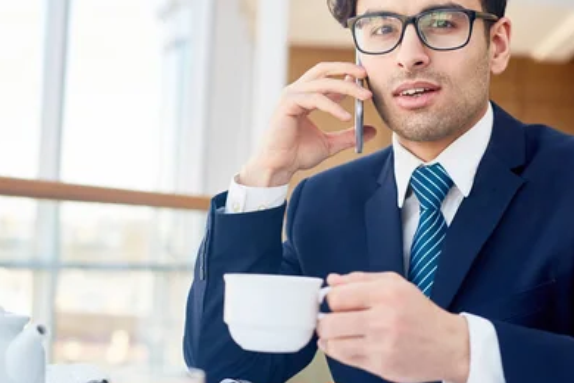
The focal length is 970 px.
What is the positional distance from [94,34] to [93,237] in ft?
7.92

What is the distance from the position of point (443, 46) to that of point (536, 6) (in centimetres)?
607

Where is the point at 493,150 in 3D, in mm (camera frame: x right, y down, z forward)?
(301, -59, 1420)

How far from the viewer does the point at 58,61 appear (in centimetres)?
528

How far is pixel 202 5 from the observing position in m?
6.10

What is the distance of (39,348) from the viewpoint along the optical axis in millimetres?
920

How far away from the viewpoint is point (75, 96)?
5.47 m

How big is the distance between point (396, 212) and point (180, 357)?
2.27m

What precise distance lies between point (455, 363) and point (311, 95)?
1.73 feet

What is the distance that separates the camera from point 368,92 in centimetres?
138

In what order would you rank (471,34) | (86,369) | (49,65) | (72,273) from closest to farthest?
(86,369), (471,34), (72,273), (49,65)

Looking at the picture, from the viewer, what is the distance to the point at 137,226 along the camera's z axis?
354 centimetres

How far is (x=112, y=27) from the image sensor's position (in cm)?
577

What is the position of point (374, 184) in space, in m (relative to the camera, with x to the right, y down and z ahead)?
(0.14, -0.01, 1.55)

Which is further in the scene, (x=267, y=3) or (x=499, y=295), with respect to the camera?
(x=267, y=3)

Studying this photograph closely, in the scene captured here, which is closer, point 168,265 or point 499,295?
point 499,295

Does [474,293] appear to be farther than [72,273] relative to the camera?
No

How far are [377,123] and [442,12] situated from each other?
816cm

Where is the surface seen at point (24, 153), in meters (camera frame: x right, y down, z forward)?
(-1.39, -0.20, 5.15)

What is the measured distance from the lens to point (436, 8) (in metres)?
1.38

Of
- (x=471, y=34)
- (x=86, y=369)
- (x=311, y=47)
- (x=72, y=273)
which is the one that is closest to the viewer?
(x=86, y=369)

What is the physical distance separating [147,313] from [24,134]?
1.96 metres

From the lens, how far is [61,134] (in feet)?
17.4
